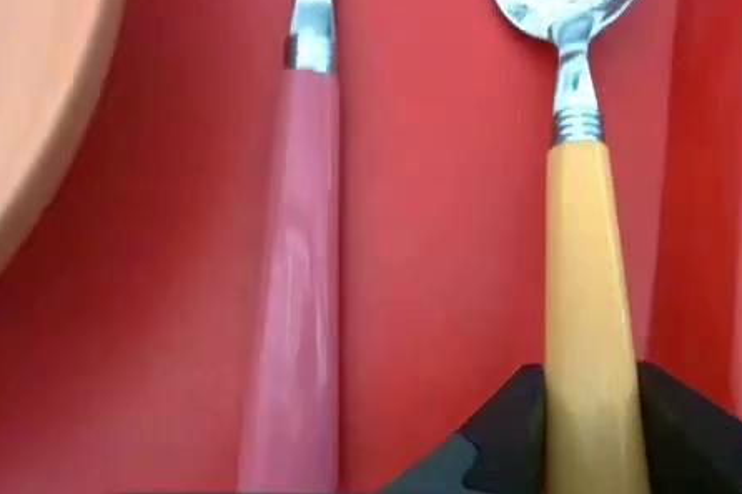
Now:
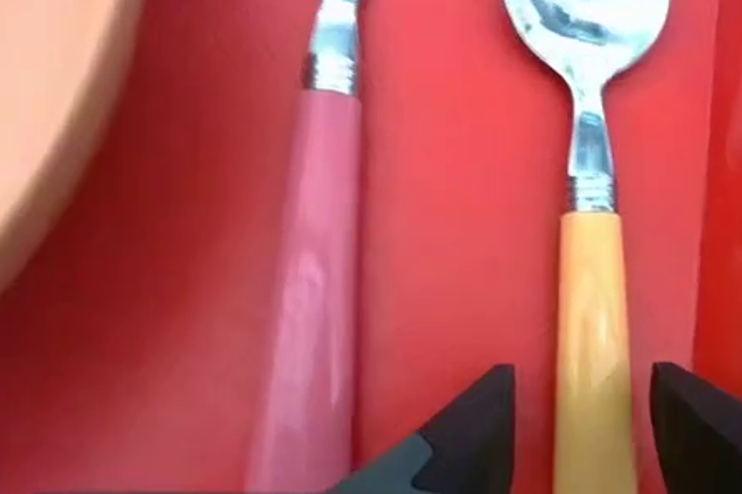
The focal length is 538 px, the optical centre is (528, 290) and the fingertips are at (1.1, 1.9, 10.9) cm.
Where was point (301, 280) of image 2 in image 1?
[288, 254]
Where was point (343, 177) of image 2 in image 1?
[324, 153]
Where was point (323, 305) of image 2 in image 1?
[309, 281]
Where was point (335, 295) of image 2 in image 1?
[318, 265]
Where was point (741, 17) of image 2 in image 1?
out of view
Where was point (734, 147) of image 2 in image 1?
[687, 122]
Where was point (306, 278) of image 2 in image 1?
[292, 252]
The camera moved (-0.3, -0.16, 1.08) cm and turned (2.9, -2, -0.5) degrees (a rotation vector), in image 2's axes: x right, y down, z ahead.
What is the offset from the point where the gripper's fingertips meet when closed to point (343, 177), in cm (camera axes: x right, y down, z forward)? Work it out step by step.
Same point in image 1: (324, 153)
Lens distortion: small
Corrected for the turn = (324, 153) rotated by (-2.9, 2, 0.5) degrees = (348, 182)
Parallax in x = 348 - 343 = 5 px, too small to triangulate
Depth ≈ 10.5 cm
Right of the camera = (x - centre x) * depth / focal length = (343 - 528) * 10.5 / 538 = -3.6 cm
Down from the camera = (y - centre y) * depth / focal length = (177 - 290) * 10.5 / 538 = -2.2 cm
From the fingertips = (right, down, depth) - fingertips = (-3.6, -2.2, 10.5) - (1.1, 1.9, 10.9) = (-4.7, -4.1, -0.4) cm
If I closed now, would that point be between the fingertips? no
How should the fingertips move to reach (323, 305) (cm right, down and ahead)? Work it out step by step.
Same point in image 1: (309, 281)
Lens distortion: small
Corrected for the turn = (309, 281) rotated by (-2.9, 2, 0.5) degrees = (330, 306)
Parallax in x = 330 - 323 = 7 px, too small to triangulate
Depth ≈ 9.8 cm
Right of the camera = (x - centre x) * depth / focal length = (323 - 528) * 9.8 / 538 = -3.7 cm
Down from the camera = (y - centre y) * depth / focal length = (305 - 290) * 9.8 / 538 = 0.3 cm
From the fingertips = (right, down, depth) - fingertips = (-3.7, 0.3, 9.8) - (1.1, 1.9, 10.9) = (-4.8, -1.6, -1.1) cm
If I closed now, would that point be between the fingertips? no
